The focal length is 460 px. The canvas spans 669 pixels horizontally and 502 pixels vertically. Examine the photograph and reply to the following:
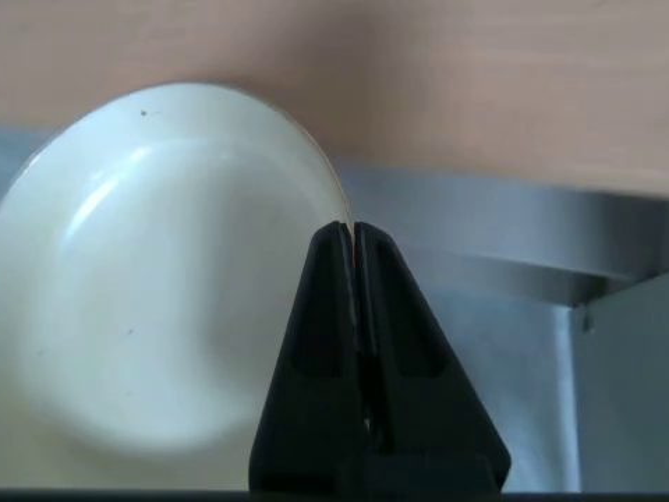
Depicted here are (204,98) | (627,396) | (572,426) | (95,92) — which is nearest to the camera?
(204,98)

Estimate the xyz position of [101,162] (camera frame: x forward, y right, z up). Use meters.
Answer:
(0.178, -0.093, 0.035)

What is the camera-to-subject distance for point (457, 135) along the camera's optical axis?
17.9 cm

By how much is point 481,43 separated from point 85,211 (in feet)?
0.570

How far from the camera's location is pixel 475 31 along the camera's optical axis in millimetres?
188

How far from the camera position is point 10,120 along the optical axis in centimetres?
23.3

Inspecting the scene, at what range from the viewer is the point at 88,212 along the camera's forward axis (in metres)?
0.181

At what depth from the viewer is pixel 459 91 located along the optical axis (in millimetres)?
183

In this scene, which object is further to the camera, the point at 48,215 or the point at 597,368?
the point at 597,368

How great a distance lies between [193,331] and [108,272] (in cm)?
4.5

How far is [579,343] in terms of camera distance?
67.5 cm

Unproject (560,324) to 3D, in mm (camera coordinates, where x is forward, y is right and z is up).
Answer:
(843, 409, -132)

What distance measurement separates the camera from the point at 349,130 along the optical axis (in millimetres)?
191

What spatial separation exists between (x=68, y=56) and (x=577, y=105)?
9.59 inches

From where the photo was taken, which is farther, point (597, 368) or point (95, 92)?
point (597, 368)

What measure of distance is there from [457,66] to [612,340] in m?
0.475

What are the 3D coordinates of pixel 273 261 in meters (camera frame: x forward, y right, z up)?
(0.159, -0.021, -0.004)

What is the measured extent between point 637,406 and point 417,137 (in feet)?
1.406

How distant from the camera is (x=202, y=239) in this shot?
6.72 inches

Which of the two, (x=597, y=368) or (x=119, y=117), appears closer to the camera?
(x=119, y=117)

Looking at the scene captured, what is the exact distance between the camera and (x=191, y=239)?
0.172 metres

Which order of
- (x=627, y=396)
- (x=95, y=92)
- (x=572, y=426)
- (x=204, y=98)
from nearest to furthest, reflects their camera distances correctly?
(x=204, y=98), (x=95, y=92), (x=627, y=396), (x=572, y=426)

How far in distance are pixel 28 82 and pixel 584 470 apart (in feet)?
2.436
